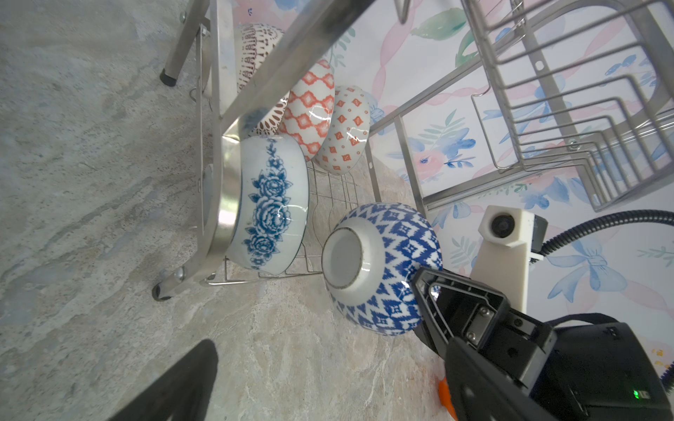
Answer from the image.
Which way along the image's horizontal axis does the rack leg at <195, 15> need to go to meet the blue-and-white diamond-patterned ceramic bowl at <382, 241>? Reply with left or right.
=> right
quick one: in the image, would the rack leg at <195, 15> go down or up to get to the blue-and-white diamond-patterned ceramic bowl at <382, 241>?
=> down
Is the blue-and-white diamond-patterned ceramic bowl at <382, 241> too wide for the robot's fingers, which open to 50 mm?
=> yes
